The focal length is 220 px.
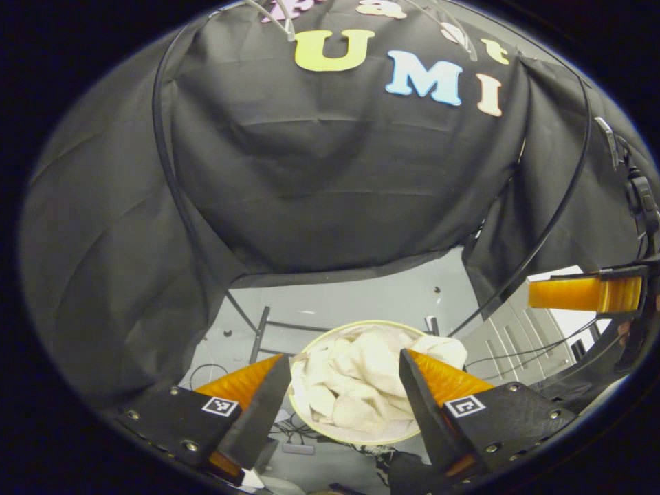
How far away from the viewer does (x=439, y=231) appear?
3.902 ft

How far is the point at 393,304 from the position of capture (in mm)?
1246

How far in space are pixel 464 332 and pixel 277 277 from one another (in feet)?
4.076

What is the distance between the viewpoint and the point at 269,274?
1.327 meters

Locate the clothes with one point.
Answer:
(358,385)

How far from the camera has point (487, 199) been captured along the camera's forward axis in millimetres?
1039

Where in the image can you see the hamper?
[344, 328]

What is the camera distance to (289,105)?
0.652 m

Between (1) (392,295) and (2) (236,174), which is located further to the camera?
(1) (392,295)

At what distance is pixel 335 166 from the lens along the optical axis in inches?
33.70

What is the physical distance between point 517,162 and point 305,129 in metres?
1.201

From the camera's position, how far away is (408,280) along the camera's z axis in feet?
4.442

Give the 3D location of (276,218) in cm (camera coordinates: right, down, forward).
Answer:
(-25.6, -15.7, 100.9)

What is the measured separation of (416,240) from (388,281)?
354 mm

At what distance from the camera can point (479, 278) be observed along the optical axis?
1274 mm

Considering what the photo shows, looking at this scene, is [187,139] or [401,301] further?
[401,301]

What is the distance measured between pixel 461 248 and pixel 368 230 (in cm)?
89.3

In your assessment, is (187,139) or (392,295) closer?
(187,139)

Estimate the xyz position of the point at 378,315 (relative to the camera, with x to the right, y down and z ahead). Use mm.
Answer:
(280, 455, 1204)
